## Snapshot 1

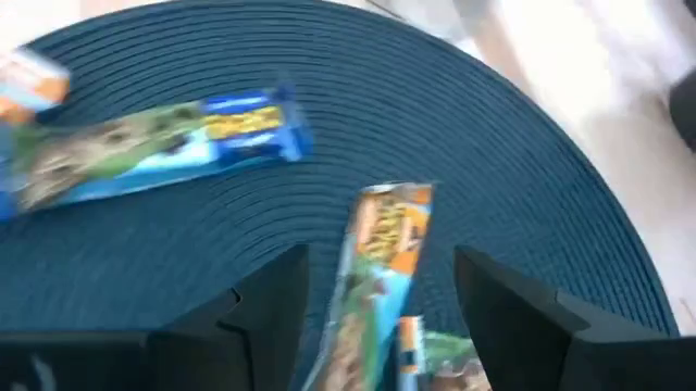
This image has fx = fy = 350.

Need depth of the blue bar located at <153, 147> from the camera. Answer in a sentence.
The blue bar located at <153, 147> lies at roughly 140 millimetres from the camera.
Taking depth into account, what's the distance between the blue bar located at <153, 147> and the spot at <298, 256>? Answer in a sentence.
The distance of the blue bar located at <153, 147> from the spot at <298, 256> is about 86 millimetres.
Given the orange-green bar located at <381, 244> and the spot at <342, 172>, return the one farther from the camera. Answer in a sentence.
Between the orange-green bar located at <381, 244> and the spot at <342, 172>, the more distant from the lens is the spot at <342, 172>.
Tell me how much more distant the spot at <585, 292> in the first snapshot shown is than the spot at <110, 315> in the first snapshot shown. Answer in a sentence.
The extra depth of the spot at <585, 292> in the first snapshot shown over the spot at <110, 315> in the first snapshot shown is 48 millimetres.
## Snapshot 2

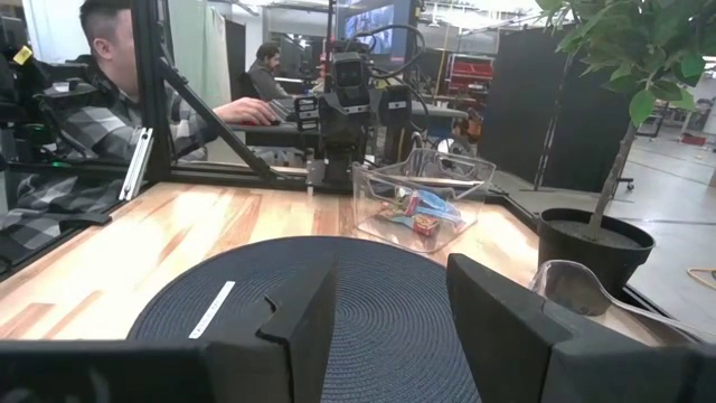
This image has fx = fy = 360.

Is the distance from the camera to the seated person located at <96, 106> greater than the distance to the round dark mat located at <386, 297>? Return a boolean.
True
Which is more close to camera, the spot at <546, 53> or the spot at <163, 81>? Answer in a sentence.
Comparing the spot at <546, 53> with the spot at <163, 81>, the nearer to the camera is the spot at <163, 81>.
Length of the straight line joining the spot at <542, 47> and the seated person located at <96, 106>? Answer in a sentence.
Measured point to point, the spot at <542, 47> and the seated person located at <96, 106> are 4353 millimetres apart.
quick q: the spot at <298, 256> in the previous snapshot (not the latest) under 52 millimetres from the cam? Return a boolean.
False
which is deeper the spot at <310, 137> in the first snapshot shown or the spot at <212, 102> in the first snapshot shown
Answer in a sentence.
Of the spot at <310, 137> in the first snapshot shown and the spot at <212, 102> in the first snapshot shown, the camera is farther from the spot at <310, 137> in the first snapshot shown.
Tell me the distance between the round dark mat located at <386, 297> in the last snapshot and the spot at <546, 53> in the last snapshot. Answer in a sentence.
From the round dark mat located at <386, 297> in the last snapshot to the spot at <546, 53> in the last snapshot it is 4404 millimetres.
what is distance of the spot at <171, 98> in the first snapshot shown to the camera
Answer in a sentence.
The estimated depth of the spot at <171, 98> in the first snapshot shown from the camera is 170 millimetres.
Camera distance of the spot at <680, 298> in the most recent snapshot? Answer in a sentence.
The camera's distance to the spot at <680, 298> in the most recent snapshot comes out to 2176 millimetres.
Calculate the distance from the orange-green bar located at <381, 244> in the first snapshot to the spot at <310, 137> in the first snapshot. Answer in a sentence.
distance from the orange-green bar located at <381, 244> in the first snapshot to the spot at <310, 137> in the first snapshot is roughly 67 millimetres
